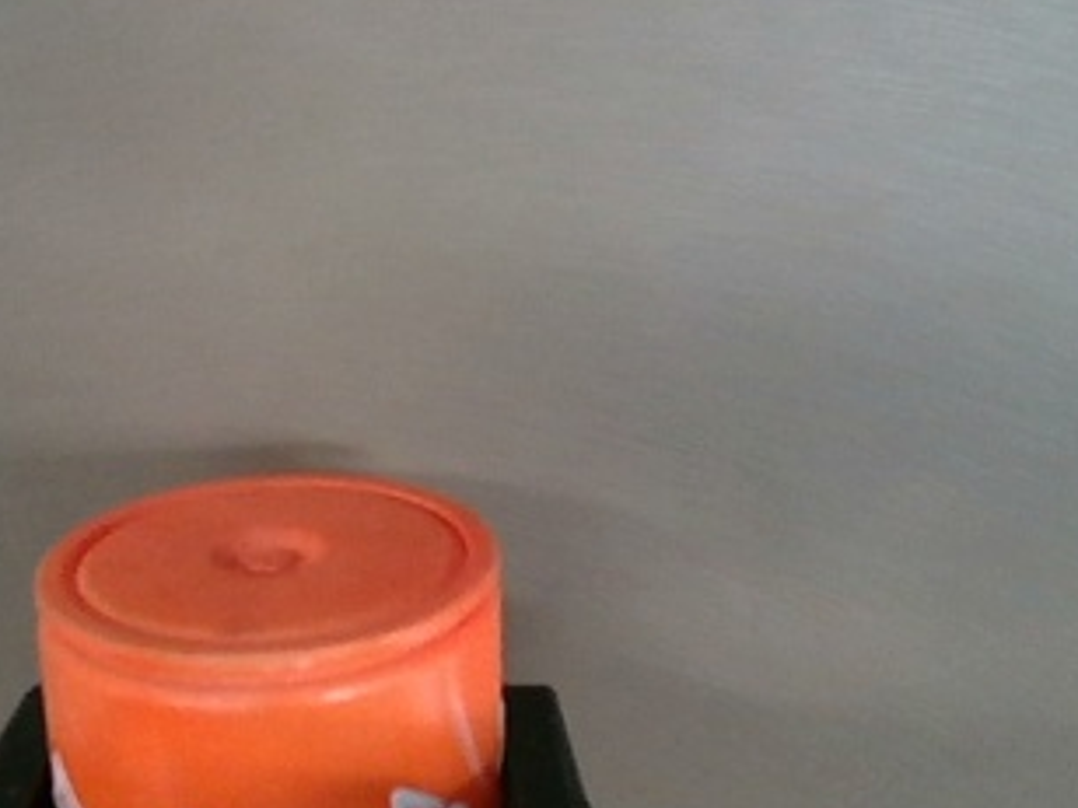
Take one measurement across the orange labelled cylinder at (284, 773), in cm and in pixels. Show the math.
Physical size ≈ 4.2 cm
Edges: (57, 773), (498, 773)
Size in the image = 498 - 57 = 441 px
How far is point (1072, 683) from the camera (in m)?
0.177
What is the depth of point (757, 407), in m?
0.169
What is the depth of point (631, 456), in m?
0.169
